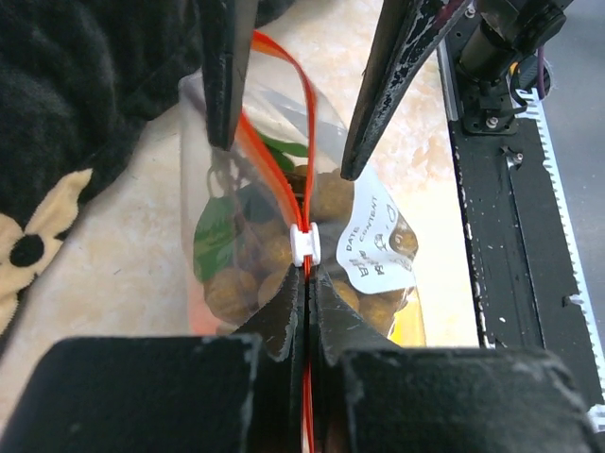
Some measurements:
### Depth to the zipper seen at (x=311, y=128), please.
Approx. 17.0 cm.

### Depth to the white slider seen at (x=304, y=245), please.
Approx. 13.3 cm.

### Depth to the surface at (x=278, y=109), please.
Approx. 18.1 cm.

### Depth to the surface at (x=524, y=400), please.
Approx. 3.1 cm.

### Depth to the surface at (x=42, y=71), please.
Approx. 27.0 cm.

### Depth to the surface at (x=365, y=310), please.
Approx. 16.6 cm.

